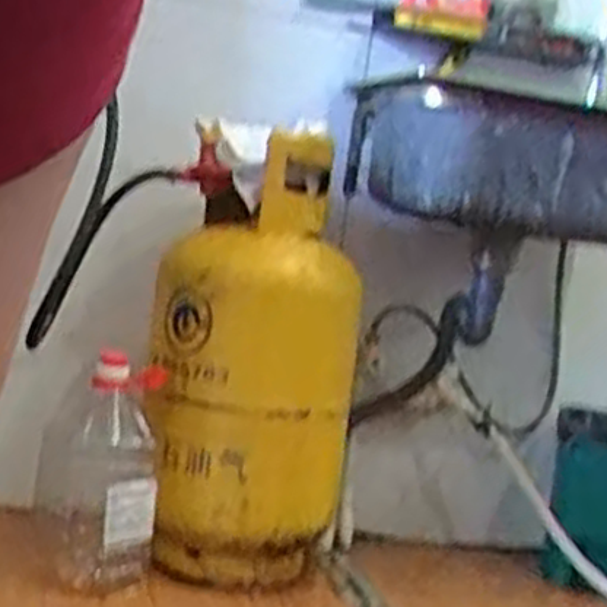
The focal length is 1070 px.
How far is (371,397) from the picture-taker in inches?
70.77

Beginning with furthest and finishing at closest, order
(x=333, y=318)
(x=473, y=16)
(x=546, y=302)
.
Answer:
(x=546, y=302)
(x=473, y=16)
(x=333, y=318)

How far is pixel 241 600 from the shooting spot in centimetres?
146.8

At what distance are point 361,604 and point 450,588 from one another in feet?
0.83

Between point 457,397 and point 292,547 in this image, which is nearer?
point 292,547

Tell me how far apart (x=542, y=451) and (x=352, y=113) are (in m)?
0.65

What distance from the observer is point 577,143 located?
57.25 inches

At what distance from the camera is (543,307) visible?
6.154 feet

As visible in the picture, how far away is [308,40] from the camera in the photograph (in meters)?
1.59

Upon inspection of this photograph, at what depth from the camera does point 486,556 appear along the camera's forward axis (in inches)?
75.30

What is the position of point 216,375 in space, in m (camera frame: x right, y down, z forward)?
(-0.116, 0.097, 1.433)

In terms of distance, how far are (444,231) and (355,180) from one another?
187mm

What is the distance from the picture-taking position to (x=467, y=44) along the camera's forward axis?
5.455ft

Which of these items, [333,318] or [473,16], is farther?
[473,16]

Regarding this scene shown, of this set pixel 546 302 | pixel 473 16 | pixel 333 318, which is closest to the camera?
pixel 333 318

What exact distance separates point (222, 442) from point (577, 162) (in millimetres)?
597

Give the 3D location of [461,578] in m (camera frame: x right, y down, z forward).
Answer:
(0.266, 0.464, 1.823)

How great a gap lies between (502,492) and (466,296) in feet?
1.06

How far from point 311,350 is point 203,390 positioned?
156mm

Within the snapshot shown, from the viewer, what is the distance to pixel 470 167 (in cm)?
148.5

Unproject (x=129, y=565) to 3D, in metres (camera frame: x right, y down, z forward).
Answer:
(-0.240, 0.361, 1.459)

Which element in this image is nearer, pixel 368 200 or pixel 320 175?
pixel 320 175

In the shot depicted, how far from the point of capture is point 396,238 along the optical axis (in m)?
1.66
